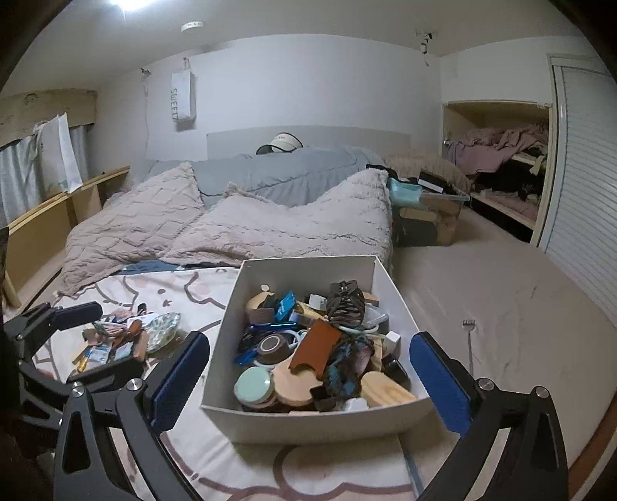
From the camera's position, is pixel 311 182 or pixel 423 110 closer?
pixel 311 182

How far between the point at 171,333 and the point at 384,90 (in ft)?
4.747

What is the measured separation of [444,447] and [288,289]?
40.6 centimetres

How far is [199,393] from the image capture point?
1.012 feet

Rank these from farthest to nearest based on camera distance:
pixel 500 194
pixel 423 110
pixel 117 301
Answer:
pixel 423 110 → pixel 500 194 → pixel 117 301

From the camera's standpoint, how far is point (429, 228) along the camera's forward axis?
0.726 meters

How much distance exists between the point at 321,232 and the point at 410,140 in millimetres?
1062

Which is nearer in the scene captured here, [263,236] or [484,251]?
[263,236]

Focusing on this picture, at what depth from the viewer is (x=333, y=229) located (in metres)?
0.558

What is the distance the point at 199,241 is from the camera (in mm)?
648

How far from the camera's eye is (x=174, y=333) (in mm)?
371

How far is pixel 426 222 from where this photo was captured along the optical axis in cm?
71.2

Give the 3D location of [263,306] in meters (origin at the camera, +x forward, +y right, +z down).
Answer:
(0.415, -0.085, 0.073)

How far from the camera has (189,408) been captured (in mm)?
281

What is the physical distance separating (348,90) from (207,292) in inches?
47.78

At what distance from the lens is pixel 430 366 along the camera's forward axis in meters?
0.086

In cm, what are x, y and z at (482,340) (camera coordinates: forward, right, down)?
(38.0, 35.2, 15.4)

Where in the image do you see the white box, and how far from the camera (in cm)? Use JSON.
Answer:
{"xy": [308, 421], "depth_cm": 19.6}
